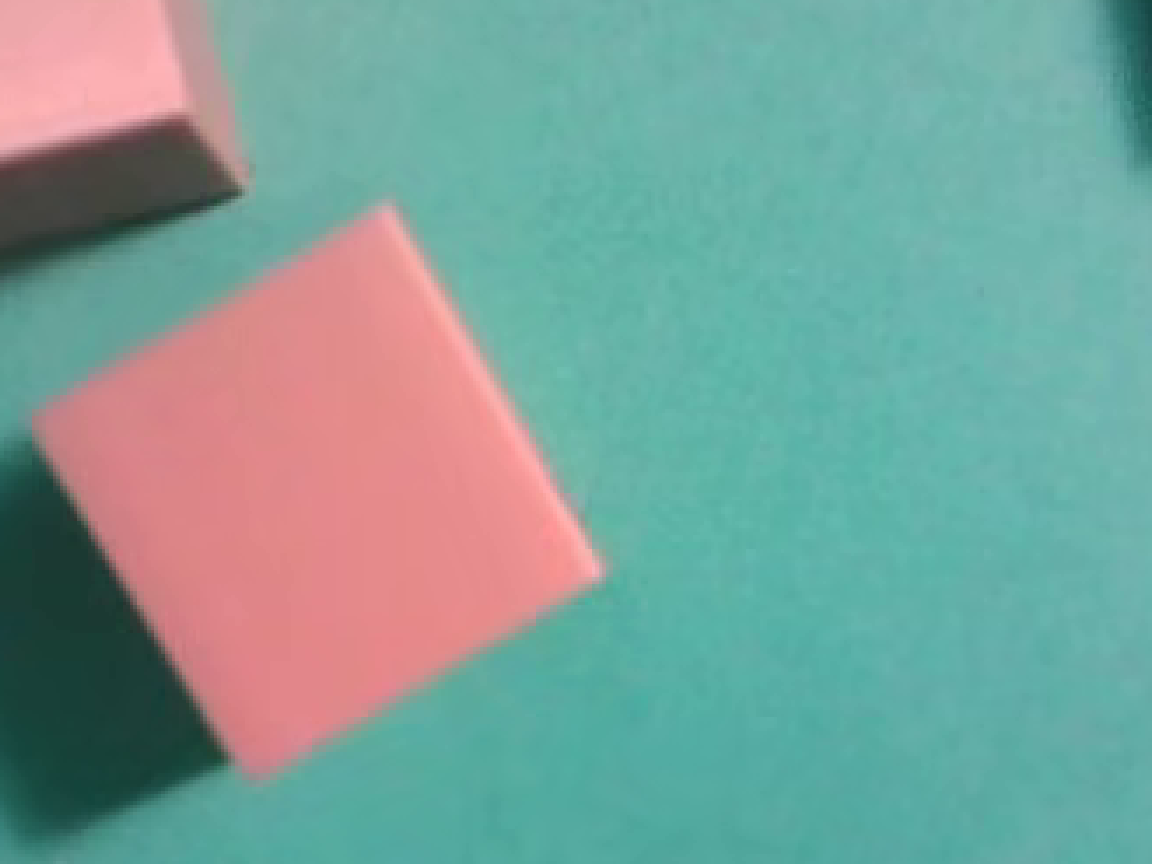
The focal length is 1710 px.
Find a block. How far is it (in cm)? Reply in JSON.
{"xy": [313, 487], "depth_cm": 11.8}
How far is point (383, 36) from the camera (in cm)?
14.7
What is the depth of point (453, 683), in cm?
14.9
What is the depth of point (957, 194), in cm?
14.8
